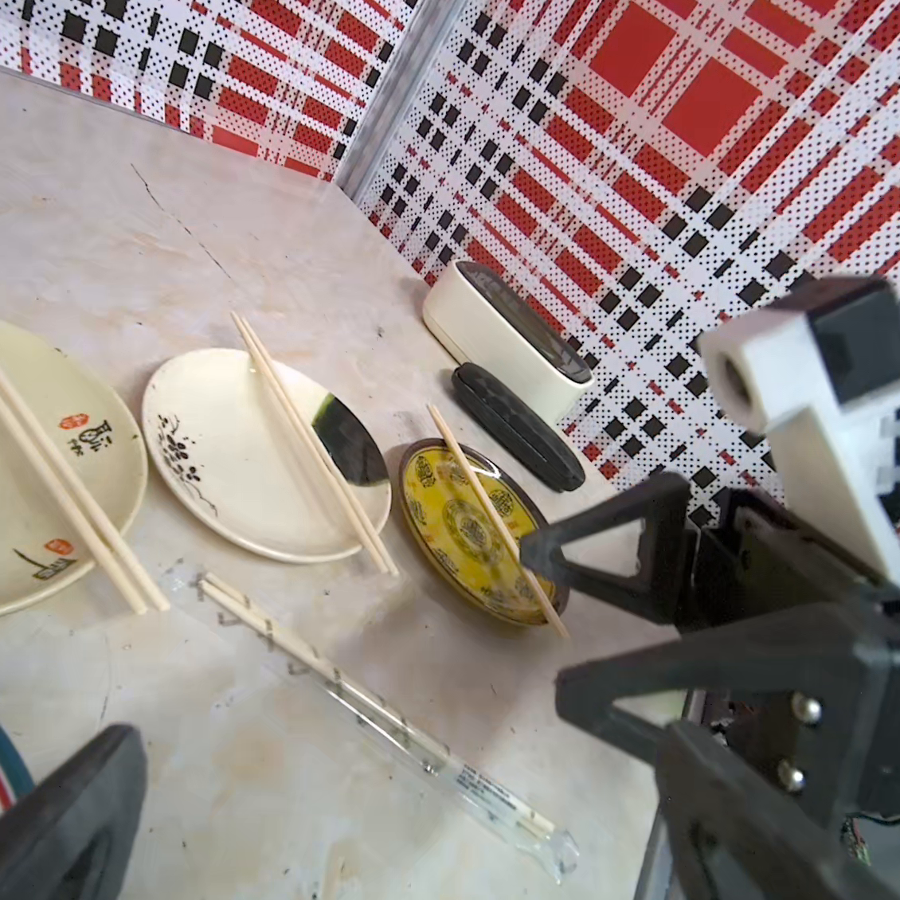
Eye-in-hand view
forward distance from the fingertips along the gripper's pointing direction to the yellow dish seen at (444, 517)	0.26 metres
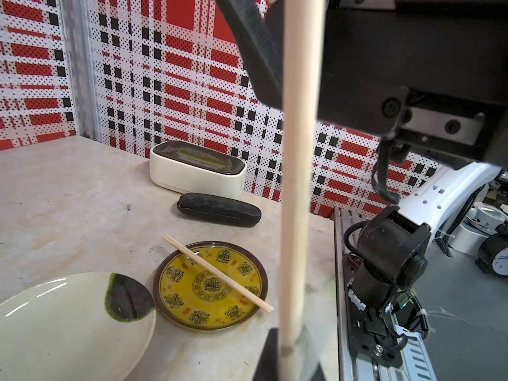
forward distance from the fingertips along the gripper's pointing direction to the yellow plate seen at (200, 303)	0.16 metres
